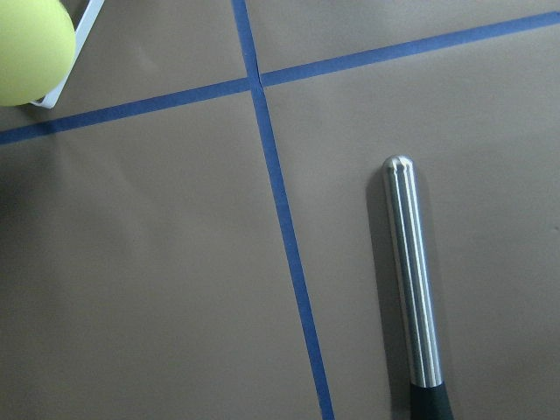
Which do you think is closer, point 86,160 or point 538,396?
point 86,160

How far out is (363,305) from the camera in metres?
0.32

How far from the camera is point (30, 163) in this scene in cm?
30.8

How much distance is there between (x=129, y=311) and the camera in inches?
12.59

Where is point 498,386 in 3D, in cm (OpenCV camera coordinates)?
(17.7, 14.2, 33.0)

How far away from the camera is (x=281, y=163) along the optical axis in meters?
0.31

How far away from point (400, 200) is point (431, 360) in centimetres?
12.4

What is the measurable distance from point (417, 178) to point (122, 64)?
0.784 ft

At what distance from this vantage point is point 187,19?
0.30m

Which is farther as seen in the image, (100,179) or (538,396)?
(538,396)

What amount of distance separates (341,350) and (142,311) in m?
0.16

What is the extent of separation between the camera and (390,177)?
30.2 cm

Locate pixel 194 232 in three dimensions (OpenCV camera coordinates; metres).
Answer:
(-0.066, 0.015, 0.315)

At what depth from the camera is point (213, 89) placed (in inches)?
12.06

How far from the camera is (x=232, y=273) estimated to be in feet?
1.04

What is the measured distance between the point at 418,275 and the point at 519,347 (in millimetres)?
111

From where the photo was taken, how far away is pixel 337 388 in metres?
0.33

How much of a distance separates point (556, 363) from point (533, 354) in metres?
0.02

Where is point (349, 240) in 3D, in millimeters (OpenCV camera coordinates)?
(54, 22, 318)

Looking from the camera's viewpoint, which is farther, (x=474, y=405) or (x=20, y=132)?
(x=474, y=405)

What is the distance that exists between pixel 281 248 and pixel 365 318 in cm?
8.7
